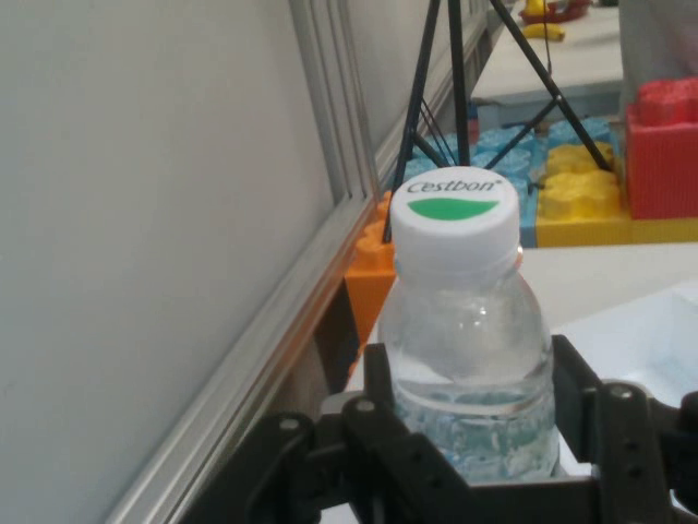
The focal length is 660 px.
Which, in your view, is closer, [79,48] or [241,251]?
[79,48]

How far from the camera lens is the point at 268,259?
97.3 centimetres

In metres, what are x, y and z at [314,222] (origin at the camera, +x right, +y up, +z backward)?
(-0.064, 0.067, -1.142)

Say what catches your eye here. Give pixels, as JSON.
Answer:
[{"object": "water bottle", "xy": [467, 328]}]

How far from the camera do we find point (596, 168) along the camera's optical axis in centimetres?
116.2

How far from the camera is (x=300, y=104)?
1.09 meters

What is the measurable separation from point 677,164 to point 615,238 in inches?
5.77

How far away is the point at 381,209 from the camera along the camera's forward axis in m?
1.19

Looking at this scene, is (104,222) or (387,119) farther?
(387,119)

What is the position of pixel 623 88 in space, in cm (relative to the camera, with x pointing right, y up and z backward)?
(47.9, 30.3, -117.4)

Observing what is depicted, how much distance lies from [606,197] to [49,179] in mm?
822

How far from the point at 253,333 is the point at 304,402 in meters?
0.29

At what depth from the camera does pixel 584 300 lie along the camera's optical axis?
72.2 cm

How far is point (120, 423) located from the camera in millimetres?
671

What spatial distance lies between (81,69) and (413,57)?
51.44 inches

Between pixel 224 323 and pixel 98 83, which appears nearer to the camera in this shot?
pixel 98 83

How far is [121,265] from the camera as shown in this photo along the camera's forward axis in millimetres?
677

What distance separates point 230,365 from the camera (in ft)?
2.66
